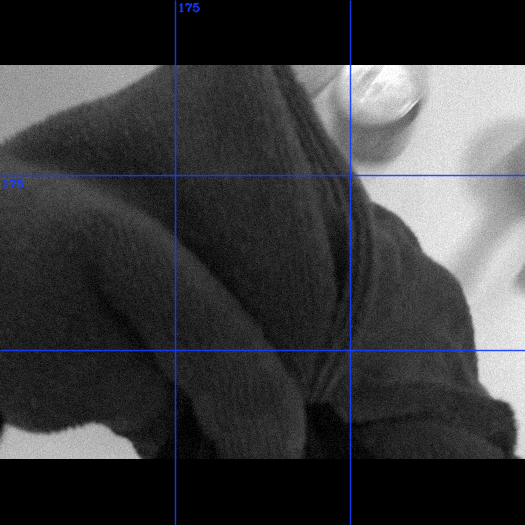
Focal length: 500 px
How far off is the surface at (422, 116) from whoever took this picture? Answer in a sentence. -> Measured from the camera, the surface at (422, 116) is 40.1 cm away.
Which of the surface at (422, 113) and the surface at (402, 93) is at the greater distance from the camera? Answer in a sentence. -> Out of the surface at (422, 113) and the surface at (402, 93), the one further from the camera is the surface at (422, 113).
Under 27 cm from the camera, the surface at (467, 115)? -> no
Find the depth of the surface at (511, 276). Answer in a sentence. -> From the lens, the surface at (511, 276) is about 37.1 cm away.
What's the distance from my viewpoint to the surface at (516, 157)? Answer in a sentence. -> Along the camera's viewing axis, the surface at (516, 157) is 38.6 cm out.
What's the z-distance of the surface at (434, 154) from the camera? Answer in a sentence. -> Seen from the camera, the surface at (434, 154) lies at a depth of 39.4 cm.
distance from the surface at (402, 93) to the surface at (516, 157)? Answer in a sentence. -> Between the surface at (402, 93) and the surface at (516, 157), the distance is 11.7 cm.
